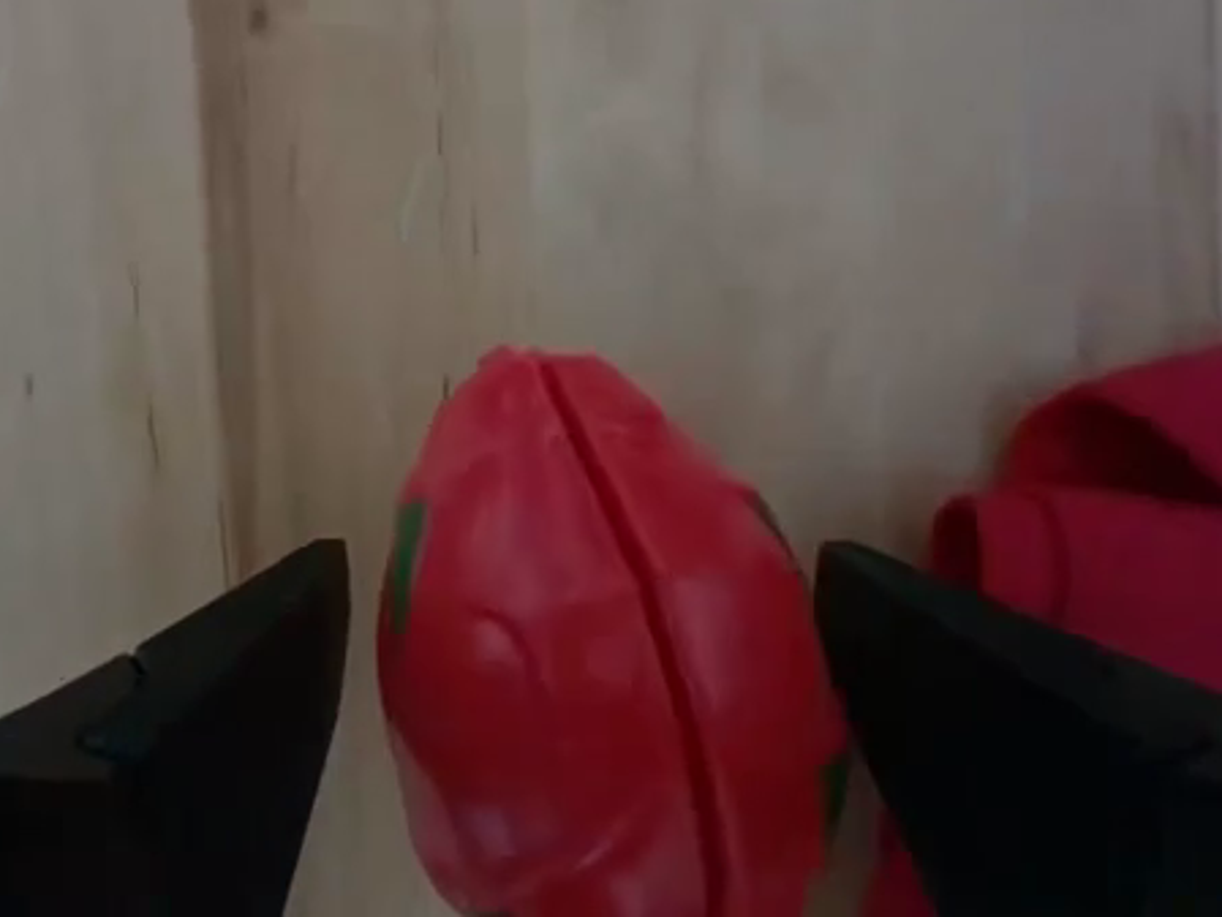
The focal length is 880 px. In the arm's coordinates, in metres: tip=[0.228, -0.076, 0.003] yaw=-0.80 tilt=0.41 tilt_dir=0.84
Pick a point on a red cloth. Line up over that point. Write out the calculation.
Red cloth: at (1166, 526)
Where the gripper would land: (585, 589)
Gap right in the picture ~ 0.067 m
Gap up in the picture ~ 0.007 m
Picture right, in the arm's axes = (cos(yaw), sin(yaw)) = (cos(-0.80), sin(-0.80)) = (0.697, -0.717)
Picture up, in the arm's axes = (-sin(yaw), cos(yaw)) = (0.717, 0.697)
Move = gap right * picture right + gap up * picture up = 0.067 * (0.697, -0.717) + 0.007 * (0.717, 0.697) = (0.052, -0.043) m
New position = tip + move = (0.228, -0.076) + (0.052, -0.043) = (0.280, -0.119) m
Distance to move = sqrt(0.052**2 + (-0.043)**2) = 0.067 m
Lined up to begin with (within 0.02 m)? 0.067 >= 0.02, so no
